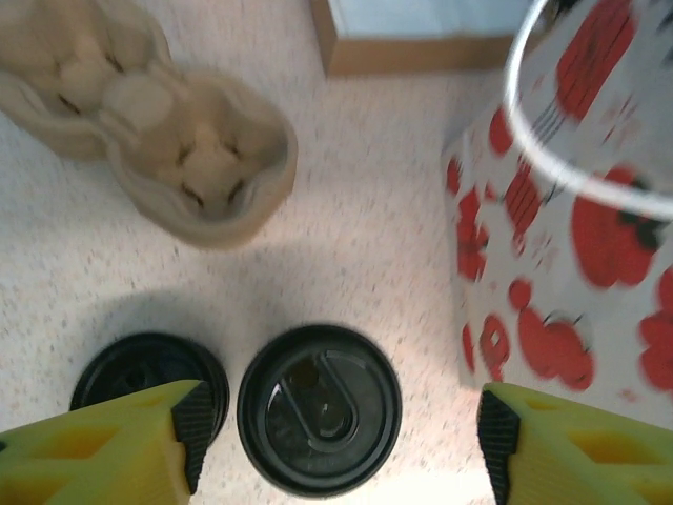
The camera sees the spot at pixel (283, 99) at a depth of 15in.
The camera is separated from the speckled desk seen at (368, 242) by 14in.
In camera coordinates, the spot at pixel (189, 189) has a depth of 11in.
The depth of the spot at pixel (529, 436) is 3in.
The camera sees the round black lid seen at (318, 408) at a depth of 8in.
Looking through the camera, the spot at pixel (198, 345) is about 11in away.
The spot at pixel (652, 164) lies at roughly 7in from the camera.
